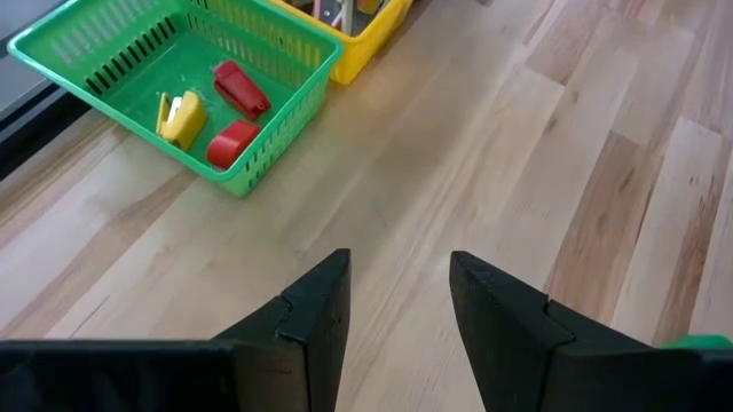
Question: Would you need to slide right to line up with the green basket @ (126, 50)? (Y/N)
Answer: N

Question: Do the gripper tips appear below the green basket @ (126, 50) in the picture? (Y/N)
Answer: Y

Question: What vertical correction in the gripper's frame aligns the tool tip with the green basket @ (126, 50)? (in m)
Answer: up by 0.072 m

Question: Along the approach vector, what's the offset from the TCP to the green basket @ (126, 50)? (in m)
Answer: 0.176 m

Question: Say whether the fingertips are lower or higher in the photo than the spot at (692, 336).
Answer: higher

